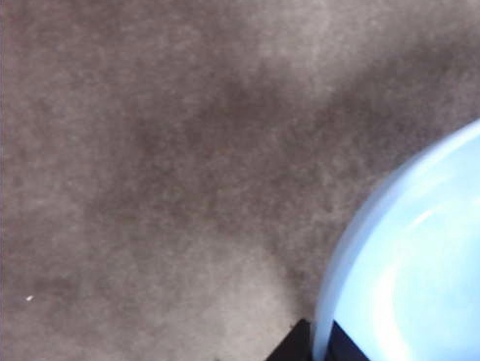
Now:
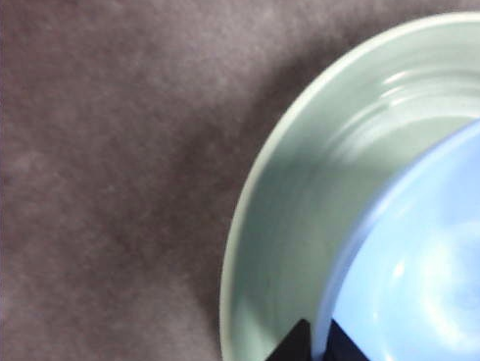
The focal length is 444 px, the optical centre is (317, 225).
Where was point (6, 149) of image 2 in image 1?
out of view
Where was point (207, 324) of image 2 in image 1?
out of view
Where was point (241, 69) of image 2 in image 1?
out of view
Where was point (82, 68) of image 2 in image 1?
out of view
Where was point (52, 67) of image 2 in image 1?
out of view
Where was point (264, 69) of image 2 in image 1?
out of view
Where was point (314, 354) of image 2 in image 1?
on the gripper
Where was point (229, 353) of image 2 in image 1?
out of view
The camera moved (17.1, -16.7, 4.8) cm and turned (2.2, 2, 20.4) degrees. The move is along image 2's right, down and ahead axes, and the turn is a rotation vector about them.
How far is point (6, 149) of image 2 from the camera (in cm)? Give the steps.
In image 1: out of view, so can't triangulate
Estimated depth ≈ 13.7 cm
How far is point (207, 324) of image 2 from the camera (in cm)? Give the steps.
In image 1: out of view, so can't triangulate
Estimated depth ≈ 15.3 cm
